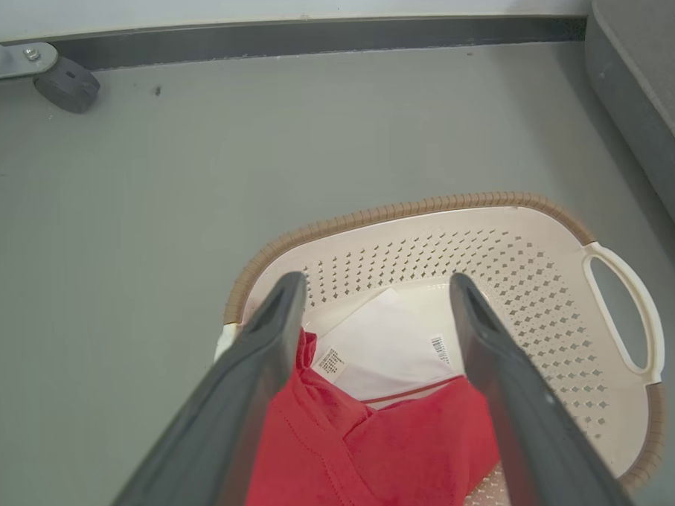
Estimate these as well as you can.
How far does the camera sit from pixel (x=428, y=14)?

Looks like 21.1 inches.

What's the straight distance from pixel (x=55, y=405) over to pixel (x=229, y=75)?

About 17.9 inches, straight-line.

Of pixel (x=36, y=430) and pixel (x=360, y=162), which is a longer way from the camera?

My answer is pixel (x=360, y=162).

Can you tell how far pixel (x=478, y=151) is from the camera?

I'd estimate 20.4 inches.

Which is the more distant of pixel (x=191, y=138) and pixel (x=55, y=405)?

My answer is pixel (x=191, y=138).

